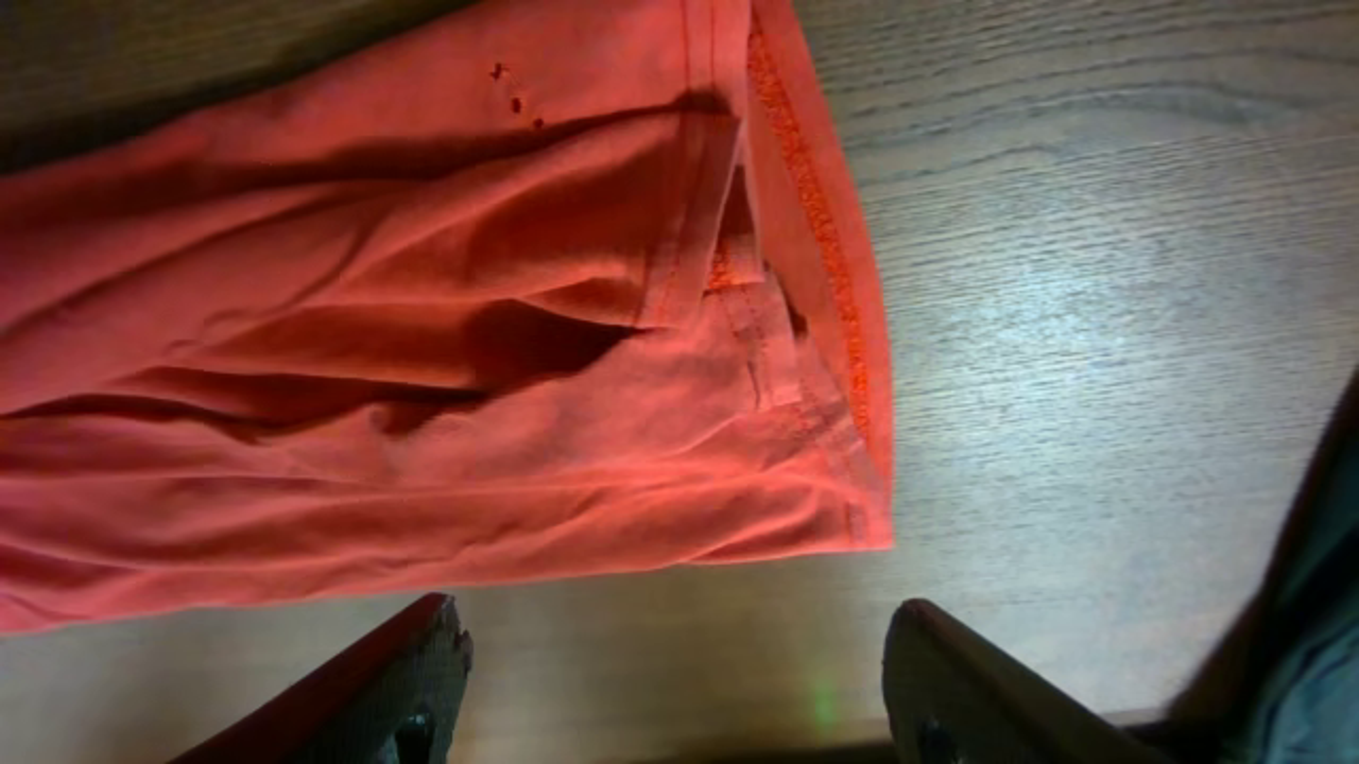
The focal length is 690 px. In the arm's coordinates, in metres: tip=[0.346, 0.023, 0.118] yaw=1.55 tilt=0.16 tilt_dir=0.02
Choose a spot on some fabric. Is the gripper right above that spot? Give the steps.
Fabric: pixel (446, 332)
Where the gripper would land: (673, 314)
Error right in the picture ≈ -0.066 m
Error up in the picture ≈ -0.019 m
Picture right, in the arm's axes = (cos(yaw), sin(yaw)) = (cos(1.55), sin(1.55)) = (0.021, 1.000)
Picture up, in the arm's axes = (-sin(yaw), cos(yaw)) = (-1.000, 0.021)
Move = error right × picture right + error up × picture up = -0.066 × (0.021, 1.000) + (-0.019) × (-1.000, 0.021) = (0.018, -0.066) m
Target = tip + move = (0.346, 0.023) + (0.018, -0.066) = (0.364, -0.043) m
Distance to move = √(0.018² + (-0.066)²) = 0.068 m
Lined up (within 0.02 m)? 0.068 ≥ 0.02, so no
